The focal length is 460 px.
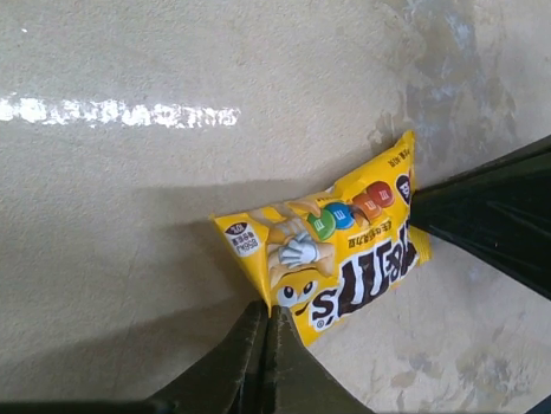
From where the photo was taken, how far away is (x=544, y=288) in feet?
0.596

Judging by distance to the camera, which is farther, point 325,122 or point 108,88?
point 325,122

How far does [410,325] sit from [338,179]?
88mm

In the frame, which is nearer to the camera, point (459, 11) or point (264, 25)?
point (264, 25)

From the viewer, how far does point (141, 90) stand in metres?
0.146

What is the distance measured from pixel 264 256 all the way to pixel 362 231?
4.5cm

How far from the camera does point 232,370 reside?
8.7 cm

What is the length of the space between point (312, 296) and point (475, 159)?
15.2cm

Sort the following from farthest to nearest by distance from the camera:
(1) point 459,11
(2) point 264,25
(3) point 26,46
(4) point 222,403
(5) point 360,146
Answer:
(1) point 459,11 → (5) point 360,146 → (2) point 264,25 → (3) point 26,46 → (4) point 222,403

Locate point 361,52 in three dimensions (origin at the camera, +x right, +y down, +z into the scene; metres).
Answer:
(0.037, -0.065, 0.198)

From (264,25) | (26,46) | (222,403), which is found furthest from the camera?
(264,25)

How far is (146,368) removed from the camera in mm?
148

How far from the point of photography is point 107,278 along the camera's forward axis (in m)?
0.141

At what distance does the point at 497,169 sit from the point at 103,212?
15.0 centimetres

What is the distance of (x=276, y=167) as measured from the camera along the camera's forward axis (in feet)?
0.574

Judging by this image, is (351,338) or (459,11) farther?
(459,11)

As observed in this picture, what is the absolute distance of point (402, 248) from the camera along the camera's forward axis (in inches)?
7.20

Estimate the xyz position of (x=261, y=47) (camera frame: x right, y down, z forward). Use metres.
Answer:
(-0.005, -0.057, 0.170)

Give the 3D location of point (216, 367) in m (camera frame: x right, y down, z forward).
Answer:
(-0.012, 0.032, 0.089)

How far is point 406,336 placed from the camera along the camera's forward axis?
0.730ft

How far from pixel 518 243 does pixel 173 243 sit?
5.37 inches

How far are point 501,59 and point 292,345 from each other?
234 mm

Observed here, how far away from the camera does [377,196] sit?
174 mm
